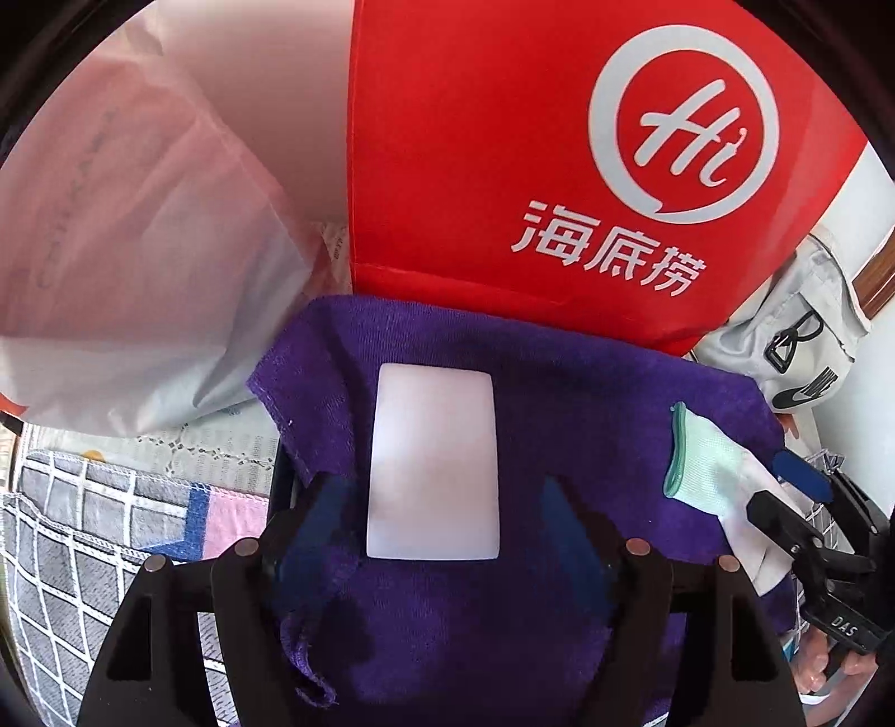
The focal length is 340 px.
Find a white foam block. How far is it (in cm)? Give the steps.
Position in the image: (434, 462)
Opposite edges: (370, 460), (497, 466)
Size in pixels = √((497 - 370)² + (466 - 460)²) = 127 px
True size ≈ 5.0 cm
Depth = focal length × true size / size in pixels = 340 × 5.0 / 127 = 13.4 cm
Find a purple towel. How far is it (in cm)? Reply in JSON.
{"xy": [588, 403], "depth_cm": 18.7}
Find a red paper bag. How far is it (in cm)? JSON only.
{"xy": [504, 140], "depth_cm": 8.8}
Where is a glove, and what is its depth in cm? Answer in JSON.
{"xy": [705, 476], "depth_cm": 17.2}
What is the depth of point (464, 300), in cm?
16.1
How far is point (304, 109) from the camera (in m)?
0.14
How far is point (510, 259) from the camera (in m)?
0.14
